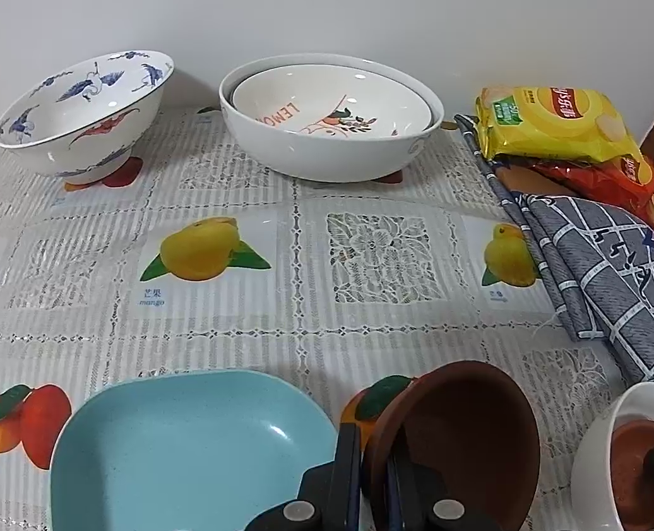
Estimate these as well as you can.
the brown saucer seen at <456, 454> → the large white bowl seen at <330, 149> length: 21.5cm.
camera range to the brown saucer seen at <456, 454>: 11.5cm.
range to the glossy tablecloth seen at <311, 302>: 25.1cm.
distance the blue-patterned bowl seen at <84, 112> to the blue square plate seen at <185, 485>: 38.7cm.
